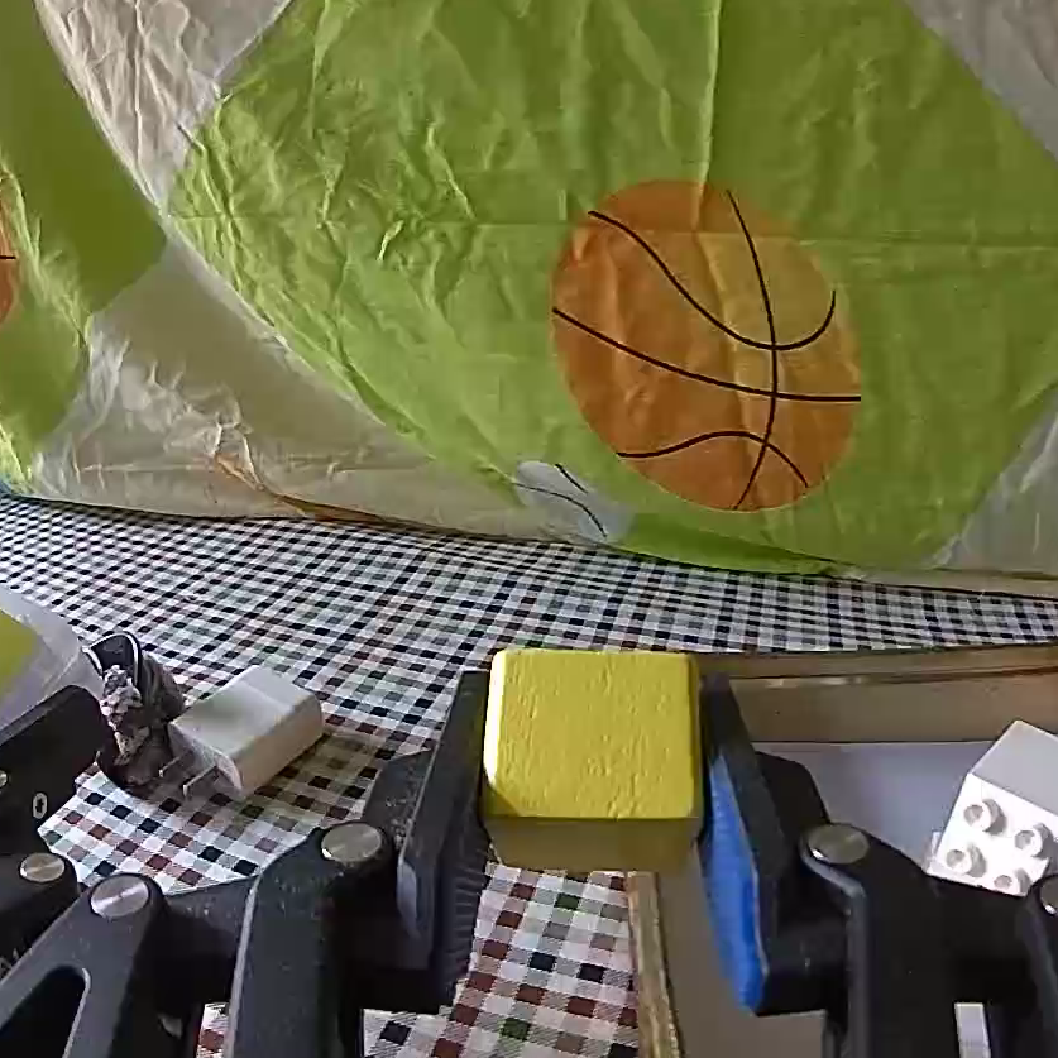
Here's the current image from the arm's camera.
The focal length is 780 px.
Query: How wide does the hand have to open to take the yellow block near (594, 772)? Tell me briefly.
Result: The yellow block near (594, 772): about 2.8 centimetres.
